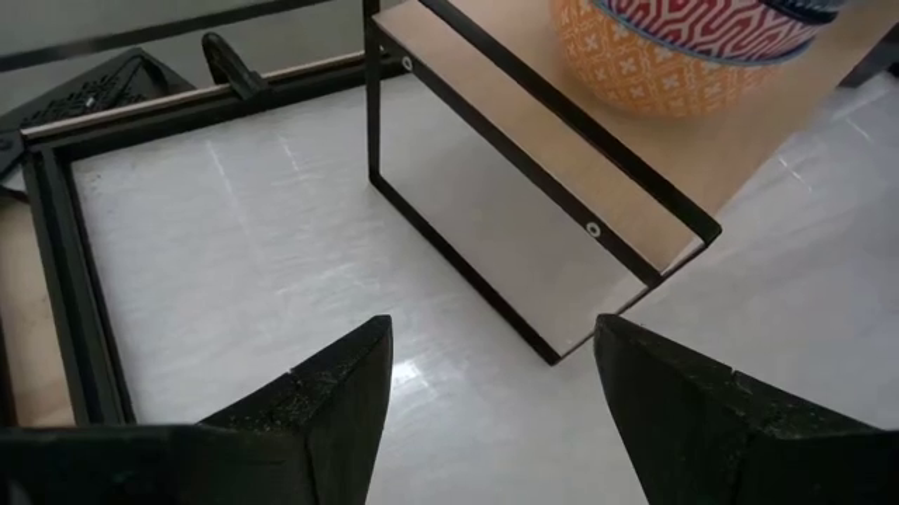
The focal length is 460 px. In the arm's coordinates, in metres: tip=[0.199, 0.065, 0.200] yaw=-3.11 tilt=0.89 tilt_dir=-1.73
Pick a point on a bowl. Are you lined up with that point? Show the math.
Bowl: pixel (656, 82)
Going straight down, the gripper lands at: (399, 448)
Gap right in the picture ≈ 0.094 m
Gap up in the picture ≈ 0.141 m
Picture right, in the arm's axes = (cos(yaw), sin(yaw)) = (cos(-3.11), sin(-3.11)) = (-1.000, -0.032)
Picture up, in the arm's axes = (-sin(yaw), cos(yaw)) = (0.032, -1.000)
Move = gap right × picture right + gap up × picture up = 0.094 × (-1.000, -0.032) + 0.141 × (0.032, -1.000) = (-0.089, -0.144) m
Goal = tip + move = (0.199, 0.065) + (-0.089, -0.144) = (0.110, -0.079) m
Distance to move = √((-0.089)² + (-0.144)²) = 0.169 m
Lined up (within 0.02 m)? 0.169 ≥ 0.02, so no
